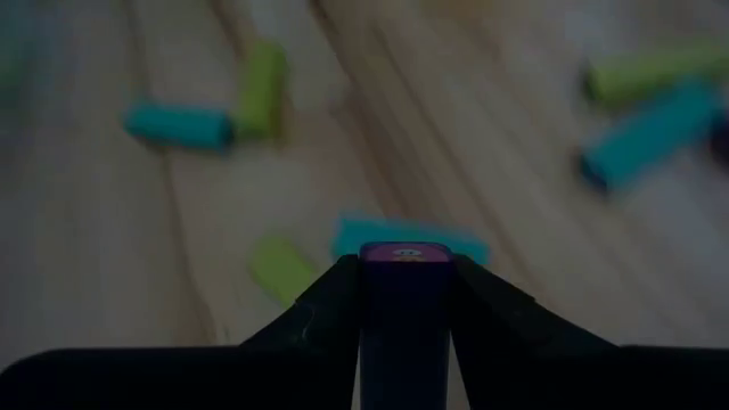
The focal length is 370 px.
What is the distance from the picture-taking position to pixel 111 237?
22.9 centimetres

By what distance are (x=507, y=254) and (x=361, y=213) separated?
8.0 centimetres

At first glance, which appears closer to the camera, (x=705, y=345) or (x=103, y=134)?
(x=705, y=345)

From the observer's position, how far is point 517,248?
187 mm

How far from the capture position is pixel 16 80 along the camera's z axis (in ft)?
1.008

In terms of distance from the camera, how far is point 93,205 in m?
0.242

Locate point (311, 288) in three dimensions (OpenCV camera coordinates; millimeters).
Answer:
(-12, 17, 80)

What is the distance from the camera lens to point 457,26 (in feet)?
0.843

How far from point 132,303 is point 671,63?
0.331 meters

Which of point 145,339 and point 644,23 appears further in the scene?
point 644,23

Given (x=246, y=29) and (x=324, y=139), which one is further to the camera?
(x=246, y=29)

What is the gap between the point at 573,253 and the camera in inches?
7.16

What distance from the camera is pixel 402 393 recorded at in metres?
0.097

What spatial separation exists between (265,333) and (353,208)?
15.1 cm

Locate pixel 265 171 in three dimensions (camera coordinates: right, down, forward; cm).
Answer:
(-6.4, -2.3, 23.1)

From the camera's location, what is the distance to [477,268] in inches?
3.71

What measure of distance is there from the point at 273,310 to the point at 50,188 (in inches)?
7.65

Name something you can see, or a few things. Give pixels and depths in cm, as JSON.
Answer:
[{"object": "purple block", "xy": [407, 256], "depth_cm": 9.4}]
